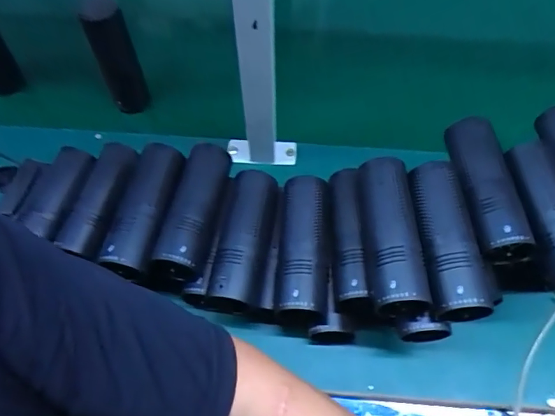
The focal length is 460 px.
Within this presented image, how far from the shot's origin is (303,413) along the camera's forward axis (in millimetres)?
308

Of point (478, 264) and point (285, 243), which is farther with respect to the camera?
point (285, 243)

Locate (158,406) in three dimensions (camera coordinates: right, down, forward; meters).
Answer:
(-0.075, 0.125, 0.292)

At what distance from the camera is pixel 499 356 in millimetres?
531

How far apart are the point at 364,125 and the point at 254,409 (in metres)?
0.844

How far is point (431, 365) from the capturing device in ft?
1.760

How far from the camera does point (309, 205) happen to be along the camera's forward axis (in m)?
0.526

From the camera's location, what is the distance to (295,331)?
1.770 feet

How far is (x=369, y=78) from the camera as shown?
0.897 m

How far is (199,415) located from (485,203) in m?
0.343

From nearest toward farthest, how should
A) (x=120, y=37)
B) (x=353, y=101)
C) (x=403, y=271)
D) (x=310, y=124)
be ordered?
(x=403, y=271) < (x=120, y=37) < (x=353, y=101) < (x=310, y=124)

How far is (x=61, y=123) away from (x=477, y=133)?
647 millimetres

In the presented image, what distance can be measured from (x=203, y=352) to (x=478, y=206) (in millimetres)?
315

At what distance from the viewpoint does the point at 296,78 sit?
96.9cm

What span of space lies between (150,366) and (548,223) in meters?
0.402

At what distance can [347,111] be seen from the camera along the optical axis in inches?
40.38

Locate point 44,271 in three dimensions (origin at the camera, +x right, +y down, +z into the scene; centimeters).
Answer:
(-14.0, 3.8, 27.9)

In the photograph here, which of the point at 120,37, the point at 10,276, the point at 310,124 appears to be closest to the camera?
the point at 10,276

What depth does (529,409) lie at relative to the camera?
0.527m

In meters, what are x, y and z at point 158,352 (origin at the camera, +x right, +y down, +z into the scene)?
(-0.078, 0.094, 0.302)

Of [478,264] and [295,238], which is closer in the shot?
[478,264]

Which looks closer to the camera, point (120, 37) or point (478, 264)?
point (478, 264)
